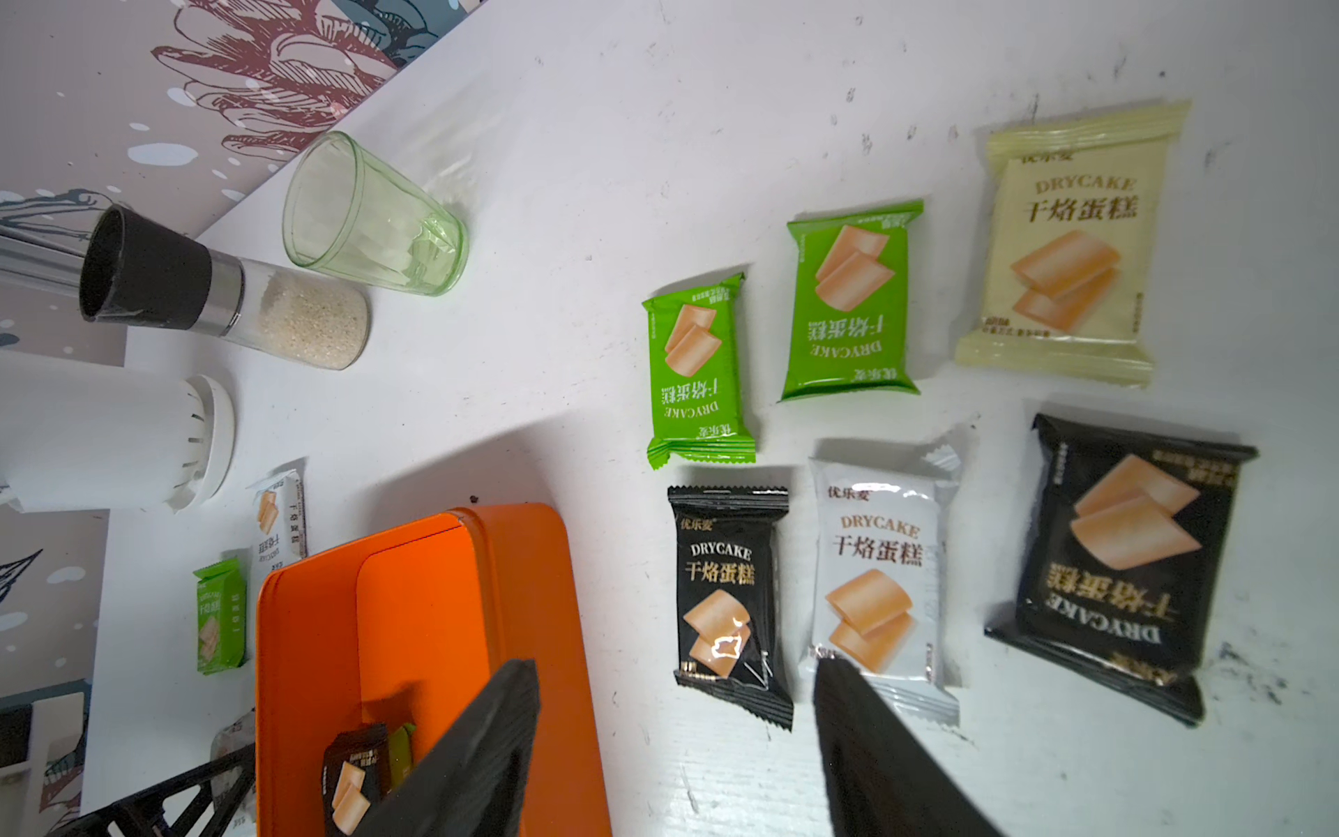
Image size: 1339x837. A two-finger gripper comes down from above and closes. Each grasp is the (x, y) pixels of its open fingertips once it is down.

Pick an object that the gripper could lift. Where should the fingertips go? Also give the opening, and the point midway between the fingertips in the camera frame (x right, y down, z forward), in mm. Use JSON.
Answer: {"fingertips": [[776, 310], [939, 296]], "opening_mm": 65, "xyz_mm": [78, -44, 200]}

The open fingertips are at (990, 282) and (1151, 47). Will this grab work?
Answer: No

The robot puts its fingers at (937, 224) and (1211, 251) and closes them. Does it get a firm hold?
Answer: Yes

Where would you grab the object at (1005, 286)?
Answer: [[952, 251], [1185, 252]]

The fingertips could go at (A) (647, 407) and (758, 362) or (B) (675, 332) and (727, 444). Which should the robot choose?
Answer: A

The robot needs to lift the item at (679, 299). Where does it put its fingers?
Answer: [[640, 386], [766, 363]]

